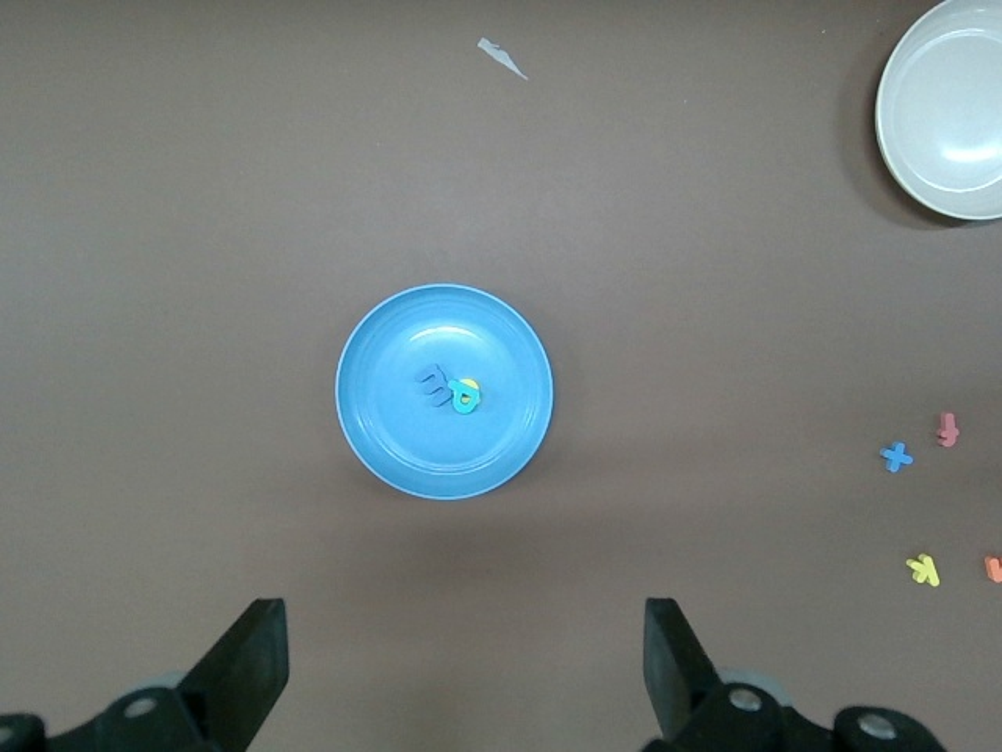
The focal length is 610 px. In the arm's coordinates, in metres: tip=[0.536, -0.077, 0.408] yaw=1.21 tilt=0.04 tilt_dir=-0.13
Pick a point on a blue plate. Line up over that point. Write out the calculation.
Blue plate: pixel (443, 387)
Spot straight below the gripper: (490, 392)
Offset right in the image ~ -0.043 m
Offset up in the image ~ 0.006 m
Image right, in the arm's axes = (cos(yaw), sin(yaw)) = (cos(1.21), sin(1.21)) = (0.353, 0.936)
Image up, in the arm's axes = (-sin(yaw), cos(yaw)) = (-0.936, 0.353)
Move = offset right * image right + offset up * image up = -0.043 * (0.353, 0.936) + 0.006 * (-0.936, 0.353) = (-0.021, -0.038) m
Goal = tip + move = (0.536, -0.077) + (-0.021, -0.038) = (0.515, -0.115) m
Distance to move = sqrt((-0.021)**2 + (-0.038)**2) = 0.043 m
Lined up already (within 0.02 m)? 0.043 >= 0.02, so no
